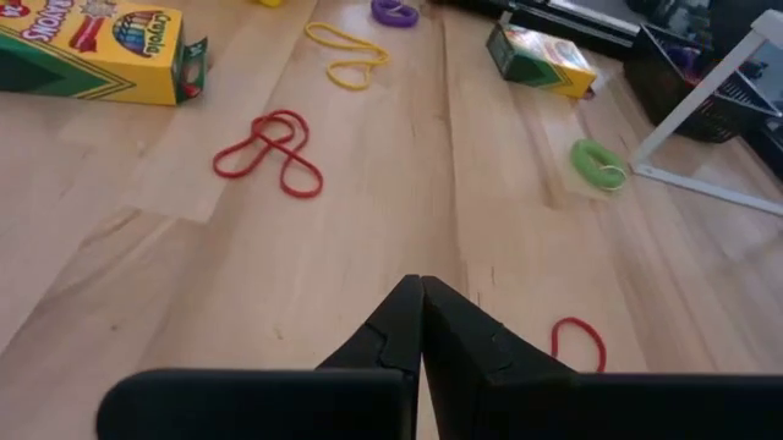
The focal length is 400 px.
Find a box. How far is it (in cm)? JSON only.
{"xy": [540, 60], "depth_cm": 38.8}
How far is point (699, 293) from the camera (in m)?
0.273
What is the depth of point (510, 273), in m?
0.237
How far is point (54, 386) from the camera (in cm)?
14.2
